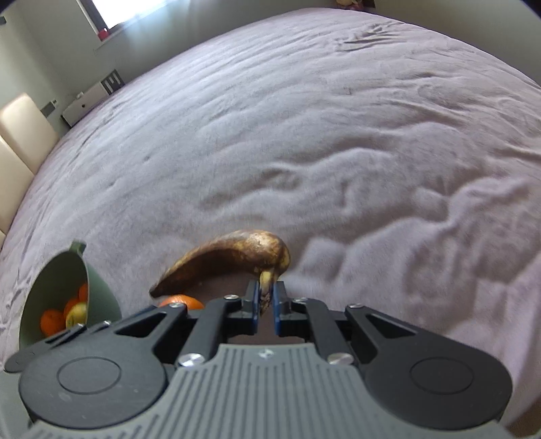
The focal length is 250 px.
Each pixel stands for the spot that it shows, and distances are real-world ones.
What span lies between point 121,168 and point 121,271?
298 mm

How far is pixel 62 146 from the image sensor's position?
1053mm

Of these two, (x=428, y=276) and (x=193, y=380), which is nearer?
(x=193, y=380)

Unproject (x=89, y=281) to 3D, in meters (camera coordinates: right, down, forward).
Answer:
(-0.180, 0.055, 0.208)

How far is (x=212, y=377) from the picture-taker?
1.85 inches

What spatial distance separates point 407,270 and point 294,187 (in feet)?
0.495

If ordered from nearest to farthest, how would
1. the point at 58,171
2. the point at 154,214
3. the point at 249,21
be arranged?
the point at 154,214, the point at 58,171, the point at 249,21

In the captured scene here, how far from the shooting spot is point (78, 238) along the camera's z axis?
39.9 cm

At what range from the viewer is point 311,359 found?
5.3cm

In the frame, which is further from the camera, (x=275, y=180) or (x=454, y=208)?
(x=275, y=180)

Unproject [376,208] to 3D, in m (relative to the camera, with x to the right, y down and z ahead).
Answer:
(0.107, -0.019, 0.231)

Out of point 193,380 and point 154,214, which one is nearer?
point 193,380

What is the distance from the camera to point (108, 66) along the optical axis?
1537mm

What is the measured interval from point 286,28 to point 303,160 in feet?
2.828

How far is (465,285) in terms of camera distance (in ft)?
0.532

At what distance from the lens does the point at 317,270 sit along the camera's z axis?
22.0cm

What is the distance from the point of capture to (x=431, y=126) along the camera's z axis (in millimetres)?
265

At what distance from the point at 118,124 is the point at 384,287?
0.921 m

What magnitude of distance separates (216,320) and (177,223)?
0.839 feet

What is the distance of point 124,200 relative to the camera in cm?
39.9

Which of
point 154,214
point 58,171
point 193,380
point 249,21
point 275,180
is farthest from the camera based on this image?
point 249,21

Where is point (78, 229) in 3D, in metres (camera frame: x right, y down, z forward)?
(-0.386, 0.005, 0.417)

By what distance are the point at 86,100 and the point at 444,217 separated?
2211 millimetres
